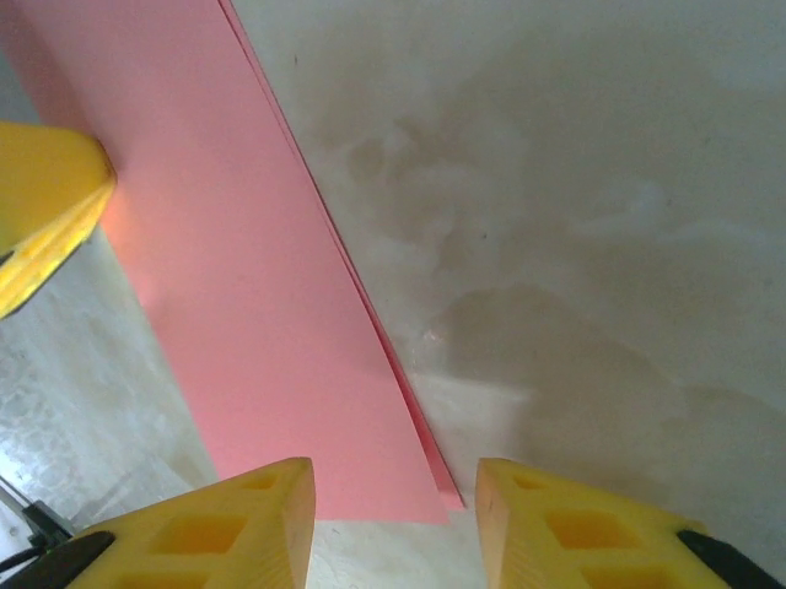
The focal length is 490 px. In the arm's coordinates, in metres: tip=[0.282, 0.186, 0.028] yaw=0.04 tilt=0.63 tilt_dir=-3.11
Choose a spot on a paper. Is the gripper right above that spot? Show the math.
Paper: at (246, 282)
Spot straight below the gripper: (445, 428)
Gap right in the image: about -0.061 m
Gap up in the image: about 0.020 m
Image right, in the arm's axes = (cos(yaw), sin(yaw)) = (cos(0.04), sin(0.04)) = (0.999, 0.040)
Image up, in the arm's axes = (-sin(yaw), cos(yaw)) = (-0.040, 0.999)
Move = gap right * image right + gap up * image up = -0.061 * (0.999, 0.040) + 0.020 * (-0.040, 0.999) = (-0.062, 0.018) m
New position = tip + move = (0.282, 0.186) + (-0.062, 0.018) = (0.220, 0.204) m
Length of the move = sqrt((-0.062)^2 + 0.018^2) = 0.065 m
Lined up (within 0.02 m)? 0.065 >= 0.02, so no
